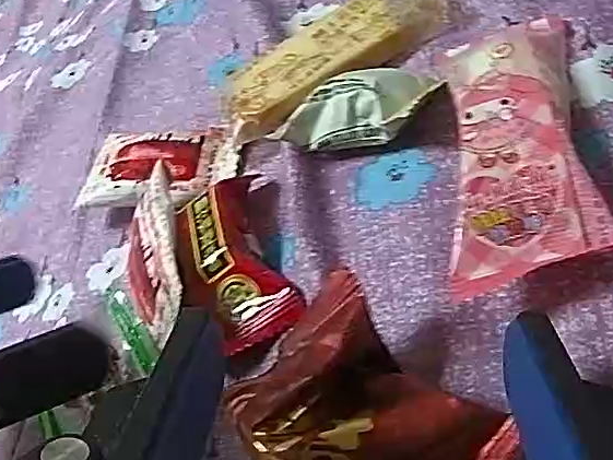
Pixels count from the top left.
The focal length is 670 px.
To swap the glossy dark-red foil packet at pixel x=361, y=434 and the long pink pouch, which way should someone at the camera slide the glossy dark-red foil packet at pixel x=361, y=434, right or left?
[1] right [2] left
[1]
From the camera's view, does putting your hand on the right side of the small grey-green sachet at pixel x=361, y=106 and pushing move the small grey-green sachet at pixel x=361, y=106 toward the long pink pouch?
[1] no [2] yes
[1]
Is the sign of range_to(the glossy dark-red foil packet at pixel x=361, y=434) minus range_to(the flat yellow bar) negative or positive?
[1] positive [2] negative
[2]
